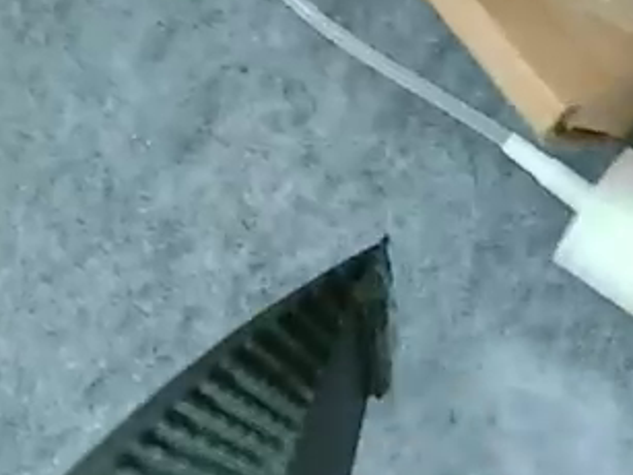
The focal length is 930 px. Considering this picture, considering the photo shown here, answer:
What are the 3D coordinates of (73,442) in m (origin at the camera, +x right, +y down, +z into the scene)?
(-0.055, 0.046, 0.227)

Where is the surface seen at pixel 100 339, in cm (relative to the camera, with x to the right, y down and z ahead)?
(-4.8, 2.3, 22.1)

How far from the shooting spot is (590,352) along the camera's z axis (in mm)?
165

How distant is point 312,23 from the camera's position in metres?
0.187

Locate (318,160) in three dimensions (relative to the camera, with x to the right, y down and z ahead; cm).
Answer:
(0.0, -1.6, 18.9)

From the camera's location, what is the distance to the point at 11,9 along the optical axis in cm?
22.6

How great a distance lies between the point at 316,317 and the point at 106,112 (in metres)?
0.113

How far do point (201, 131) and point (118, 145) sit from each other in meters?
0.023

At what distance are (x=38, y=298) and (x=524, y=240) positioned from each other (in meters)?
0.120

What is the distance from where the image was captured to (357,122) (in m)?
0.184

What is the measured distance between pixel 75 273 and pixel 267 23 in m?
0.075

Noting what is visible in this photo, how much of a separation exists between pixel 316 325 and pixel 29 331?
13.1cm

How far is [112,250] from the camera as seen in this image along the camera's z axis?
0.711 ft

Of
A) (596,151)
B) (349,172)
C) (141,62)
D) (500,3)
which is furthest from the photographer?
(141,62)

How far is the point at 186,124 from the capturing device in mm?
204

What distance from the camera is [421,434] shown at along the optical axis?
0.599 ft

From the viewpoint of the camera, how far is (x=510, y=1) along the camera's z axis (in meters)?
0.136

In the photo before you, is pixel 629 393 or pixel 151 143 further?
pixel 151 143

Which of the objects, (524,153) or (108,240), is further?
(108,240)

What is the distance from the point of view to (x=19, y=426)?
23.4 centimetres

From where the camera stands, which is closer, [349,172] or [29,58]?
[349,172]

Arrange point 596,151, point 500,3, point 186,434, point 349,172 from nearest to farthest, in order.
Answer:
1. point 186,434
2. point 500,3
3. point 596,151
4. point 349,172
